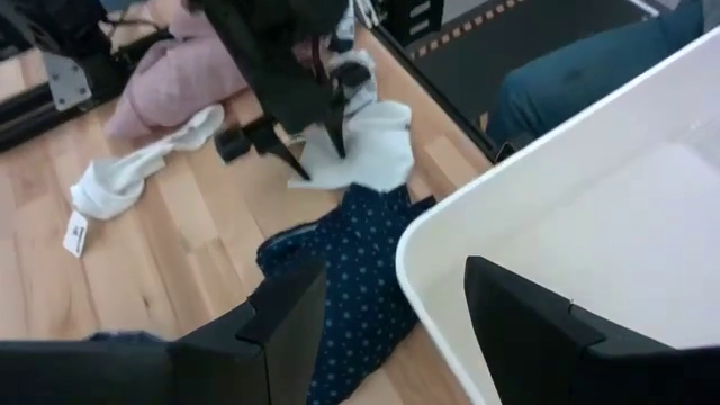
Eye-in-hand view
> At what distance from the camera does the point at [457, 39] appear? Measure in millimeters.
About 1589 millimeters.
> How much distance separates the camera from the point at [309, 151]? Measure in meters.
About 0.449 meters.
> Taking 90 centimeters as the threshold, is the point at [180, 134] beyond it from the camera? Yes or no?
No.
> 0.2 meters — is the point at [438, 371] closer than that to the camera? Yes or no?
No.
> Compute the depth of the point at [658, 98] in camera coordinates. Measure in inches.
About 9.1 inches.
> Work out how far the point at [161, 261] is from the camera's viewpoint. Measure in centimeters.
About 42.0 centimeters.
